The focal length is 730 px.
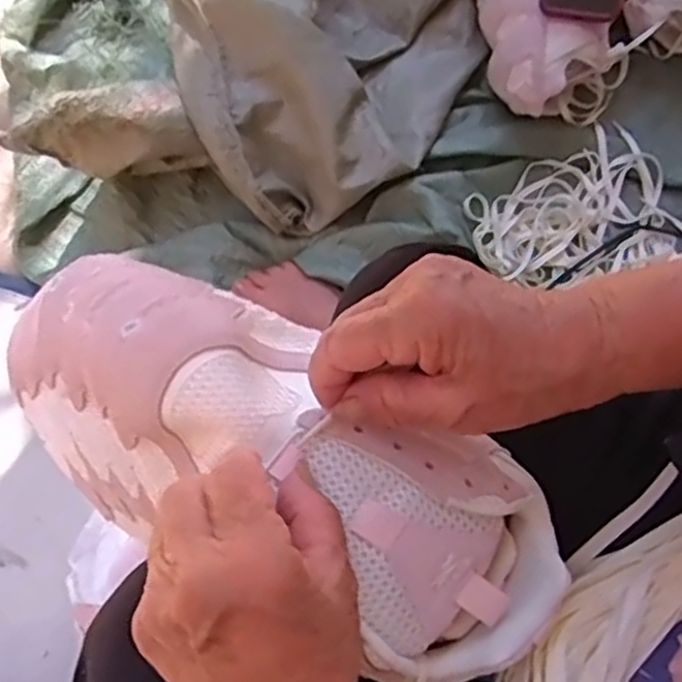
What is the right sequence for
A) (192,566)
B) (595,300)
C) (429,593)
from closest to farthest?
(192,566)
(595,300)
(429,593)

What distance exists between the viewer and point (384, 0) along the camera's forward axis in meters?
0.849

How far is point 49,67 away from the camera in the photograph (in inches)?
34.40

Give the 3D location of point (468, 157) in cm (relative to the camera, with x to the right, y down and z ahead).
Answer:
(14.8, -20.7, 82.5)

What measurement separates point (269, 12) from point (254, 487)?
0.594m

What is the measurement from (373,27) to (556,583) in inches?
28.10

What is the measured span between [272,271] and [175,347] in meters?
0.523

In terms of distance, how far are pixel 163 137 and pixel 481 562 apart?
1.953 ft

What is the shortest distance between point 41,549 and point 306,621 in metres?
0.629

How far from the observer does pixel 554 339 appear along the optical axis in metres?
0.258

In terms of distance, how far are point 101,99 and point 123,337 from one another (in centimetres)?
49.3

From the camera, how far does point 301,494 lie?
0.285 m

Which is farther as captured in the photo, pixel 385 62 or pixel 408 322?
pixel 385 62

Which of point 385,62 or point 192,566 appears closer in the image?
point 192,566

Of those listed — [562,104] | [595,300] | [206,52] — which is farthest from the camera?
[562,104]

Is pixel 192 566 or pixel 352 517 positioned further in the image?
pixel 352 517

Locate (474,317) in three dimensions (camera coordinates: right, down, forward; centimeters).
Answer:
(4.8, -0.8, 25.6)

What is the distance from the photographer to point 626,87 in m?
0.860

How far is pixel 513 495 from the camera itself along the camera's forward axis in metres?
0.314

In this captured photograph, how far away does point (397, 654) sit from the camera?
0.975 ft

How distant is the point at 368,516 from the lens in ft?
0.980

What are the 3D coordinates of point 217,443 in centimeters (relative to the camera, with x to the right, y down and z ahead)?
(-5.1, 4.4, 31.0)

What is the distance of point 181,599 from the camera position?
23.5 centimetres
